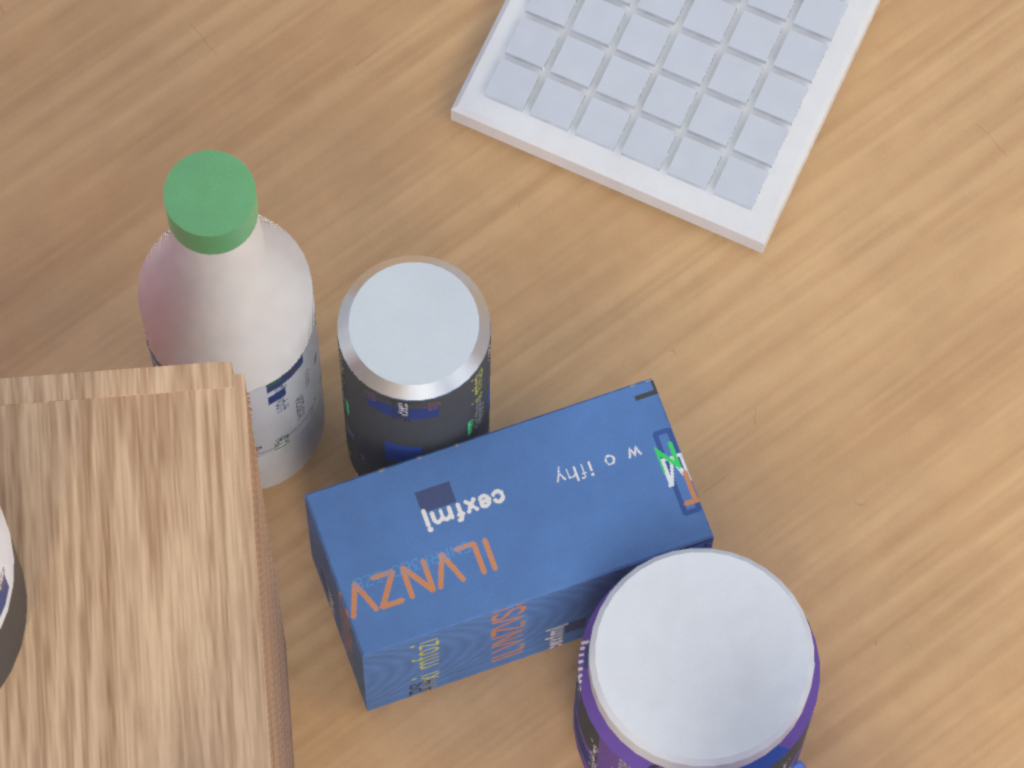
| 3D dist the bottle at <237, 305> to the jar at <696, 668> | 0.2m |
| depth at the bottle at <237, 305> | 1.4m |
